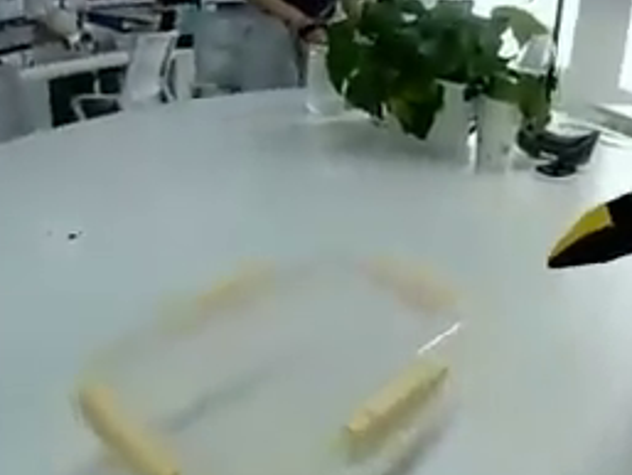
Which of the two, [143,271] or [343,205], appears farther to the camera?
[343,205]

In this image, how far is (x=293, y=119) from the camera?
1.00 m

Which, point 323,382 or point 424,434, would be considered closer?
point 424,434

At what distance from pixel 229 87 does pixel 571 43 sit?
426.2 centimetres

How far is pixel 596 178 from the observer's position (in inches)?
34.51

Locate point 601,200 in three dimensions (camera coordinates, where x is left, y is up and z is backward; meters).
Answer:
(-0.443, 0.082, -0.740)

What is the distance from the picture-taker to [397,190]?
2.116 feet

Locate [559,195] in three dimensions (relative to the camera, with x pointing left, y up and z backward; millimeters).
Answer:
(-357, 79, -722)

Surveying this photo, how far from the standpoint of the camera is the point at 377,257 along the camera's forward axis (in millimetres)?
464

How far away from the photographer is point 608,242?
269 millimetres

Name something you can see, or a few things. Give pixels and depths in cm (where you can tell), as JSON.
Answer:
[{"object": "clear plastic food container", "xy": [281, 387]}, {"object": "leafy plant", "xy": [429, 55], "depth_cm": 74.3}]

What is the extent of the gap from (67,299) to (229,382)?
173 millimetres

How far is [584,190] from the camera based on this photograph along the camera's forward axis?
2.526ft

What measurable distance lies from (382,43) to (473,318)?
0.53 m

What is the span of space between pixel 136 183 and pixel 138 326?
13.06 inches

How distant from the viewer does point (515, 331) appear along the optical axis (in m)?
0.37

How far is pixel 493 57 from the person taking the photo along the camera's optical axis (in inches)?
29.66

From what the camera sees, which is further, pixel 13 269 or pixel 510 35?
pixel 510 35
